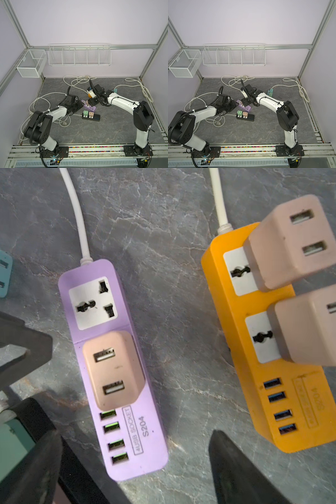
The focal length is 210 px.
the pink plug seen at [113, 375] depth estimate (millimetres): 119
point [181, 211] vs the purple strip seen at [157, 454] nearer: purple strip seen at [157, 454]
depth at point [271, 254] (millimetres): 143
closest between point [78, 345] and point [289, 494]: point [78, 345]
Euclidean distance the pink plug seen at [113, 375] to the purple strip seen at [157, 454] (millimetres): 79
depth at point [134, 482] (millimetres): 193
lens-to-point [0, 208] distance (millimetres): 190
